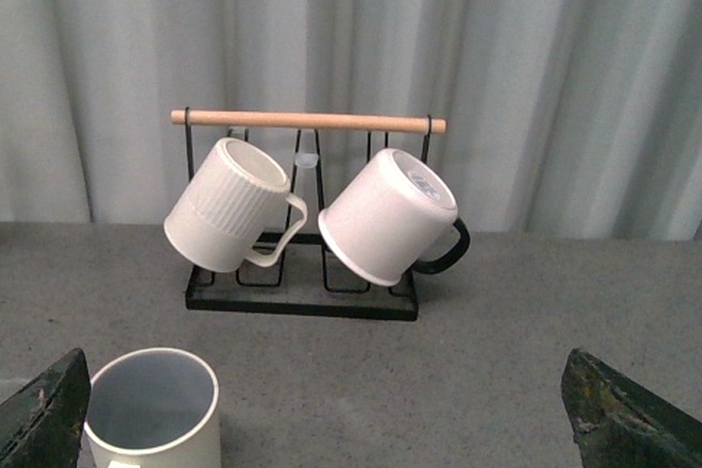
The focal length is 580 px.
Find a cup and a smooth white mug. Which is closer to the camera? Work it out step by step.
Cup: pixel (152, 415), depth ≈ 41.1 cm
Smooth white mug: pixel (397, 209), depth ≈ 46.3 cm
Depths: 41.1 < 46.3
Closer to the camera: cup
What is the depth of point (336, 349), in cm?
51.5
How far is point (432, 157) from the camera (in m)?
0.582
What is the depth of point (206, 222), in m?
0.493
